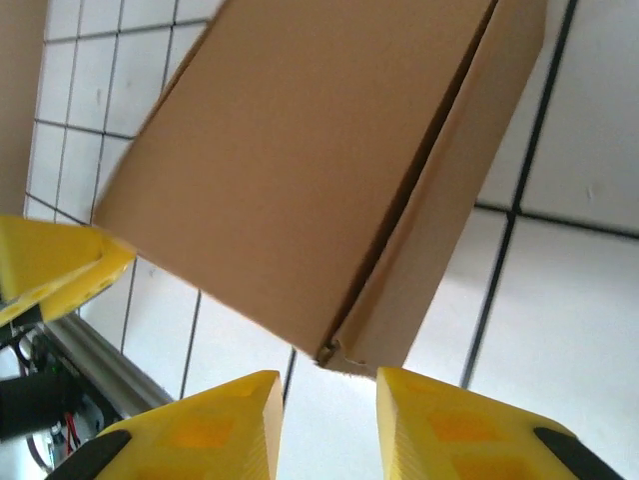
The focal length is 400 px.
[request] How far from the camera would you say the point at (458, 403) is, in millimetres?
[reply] Approximately 71 millimetres
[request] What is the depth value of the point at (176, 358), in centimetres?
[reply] Approximately 31.7 centimetres
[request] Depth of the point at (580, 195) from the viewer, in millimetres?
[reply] Approximately 155 millimetres
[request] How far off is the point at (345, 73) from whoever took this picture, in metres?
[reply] Approximately 0.134 metres
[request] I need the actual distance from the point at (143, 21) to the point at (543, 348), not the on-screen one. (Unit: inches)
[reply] Approximately 16.1 inches
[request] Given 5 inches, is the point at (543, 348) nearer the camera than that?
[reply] No
